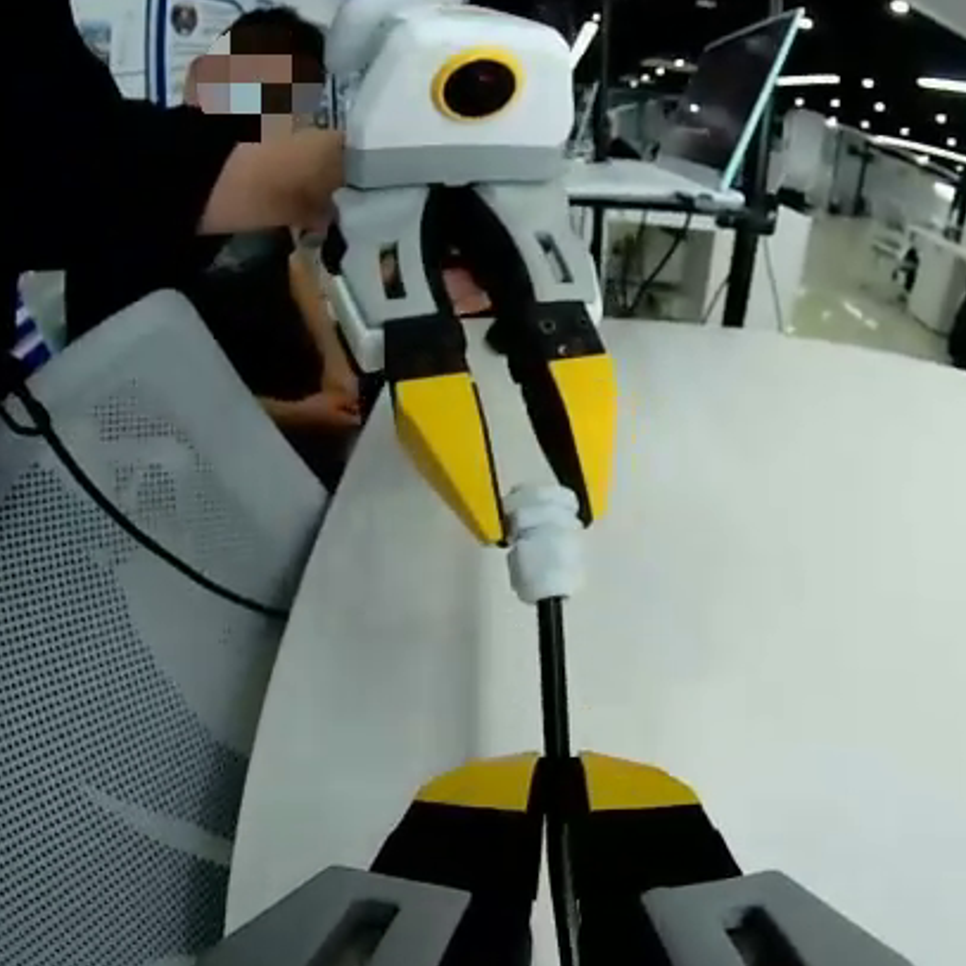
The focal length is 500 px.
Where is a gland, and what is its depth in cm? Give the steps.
Location: (542, 544)
Opposite edges: (543, 487), (543, 599)
Apparent size = 599 − 487 = 112 px
True size ≈ 2.9 cm
Distance = focal length × true size / apparent size = 500 × 2.9 / 112 = 12.9 cm
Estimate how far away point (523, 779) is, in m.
0.089
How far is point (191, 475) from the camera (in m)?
0.209
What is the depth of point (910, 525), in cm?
28.0
